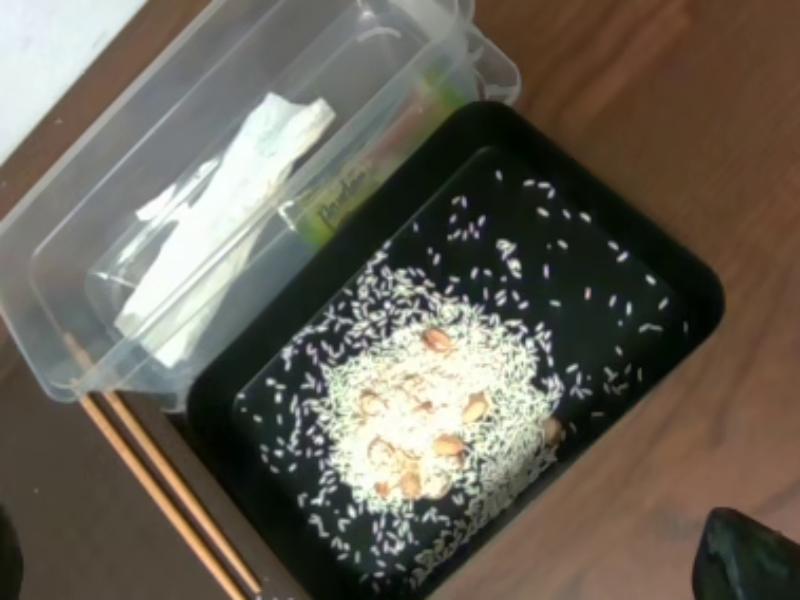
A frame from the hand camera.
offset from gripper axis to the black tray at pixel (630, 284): right 15.6 cm, down 7.1 cm
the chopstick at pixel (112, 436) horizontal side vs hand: left
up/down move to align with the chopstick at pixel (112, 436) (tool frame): down 20.6 cm
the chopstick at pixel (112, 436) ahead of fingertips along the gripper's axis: 33.1 cm
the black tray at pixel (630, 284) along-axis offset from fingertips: 28.5 cm
